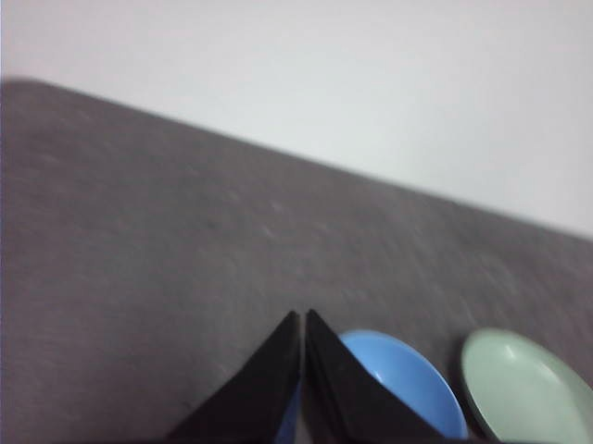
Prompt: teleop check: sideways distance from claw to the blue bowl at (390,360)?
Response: right by 0.084 meters

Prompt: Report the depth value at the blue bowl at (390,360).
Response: 0.412 meters

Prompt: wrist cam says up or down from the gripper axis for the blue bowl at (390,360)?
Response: down

